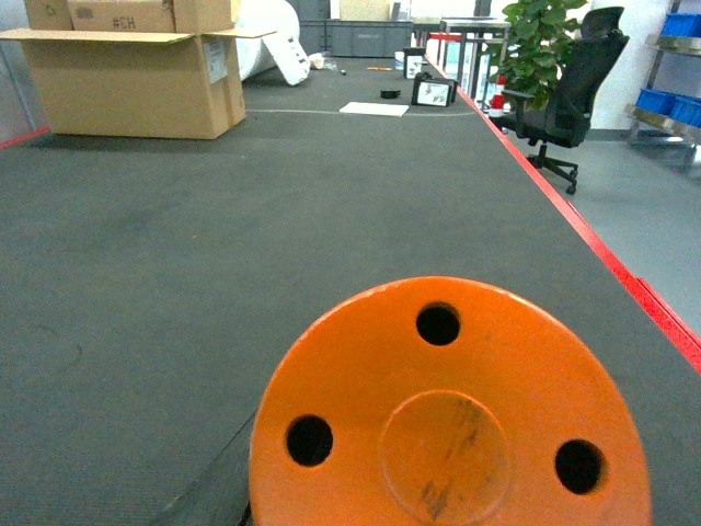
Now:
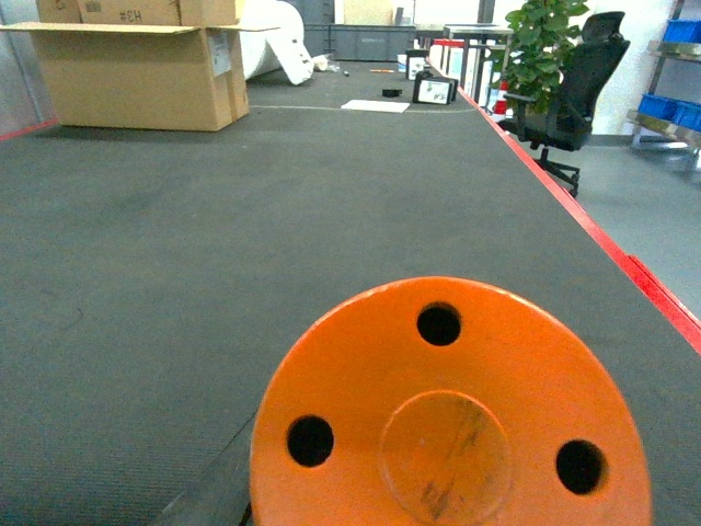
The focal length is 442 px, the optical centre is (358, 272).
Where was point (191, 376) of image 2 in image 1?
[196, 422]
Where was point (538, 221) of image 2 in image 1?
[544, 238]
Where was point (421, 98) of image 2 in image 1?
[420, 100]
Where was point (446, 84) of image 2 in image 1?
[445, 86]
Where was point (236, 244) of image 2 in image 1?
[237, 269]
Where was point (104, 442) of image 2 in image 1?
[108, 500]
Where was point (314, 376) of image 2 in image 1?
moved
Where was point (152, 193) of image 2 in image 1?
[150, 210]
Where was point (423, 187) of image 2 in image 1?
[426, 201]
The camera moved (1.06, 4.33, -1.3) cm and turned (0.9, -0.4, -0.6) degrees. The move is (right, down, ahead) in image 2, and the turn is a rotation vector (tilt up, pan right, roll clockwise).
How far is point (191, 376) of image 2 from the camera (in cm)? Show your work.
In image 1: (196, 422)
Lens distortion: small
Without the rotation = (196, 422) rotated by (-0.9, 0.4, 0.6) degrees = (197, 428)
Parallax in y = 428 - 376 = 52 px
Pixels from centre = 428 - 272 = 156 px
Depth = (focal length * move down - pixels from centre * move ahead) / parallax = (442 * 4.33 - 156 * (-1.3)) / 52 = (1913.86 - (-202.8)) / 52 = 2116.66 / 52 = 40.7 cm
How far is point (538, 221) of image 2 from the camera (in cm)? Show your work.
In image 1: (544, 238)
Lens distortion: small
Without the rotation = (544, 238) rotated by (-0.9, 0.4, 0.6) degrees = (548, 247)
Parallax in y = 247 - 221 = 26 px
Pixels from centre = 247 - 272 = -25 px
Depth = (focal length * move down - pixels from centre * move ahead) / parallax = (442 * 4.33 - (-25) * (-1.3)) / 26 = (1913.86 - 32.5) / 26 = 1881.36 / 26 = 72.4 cm
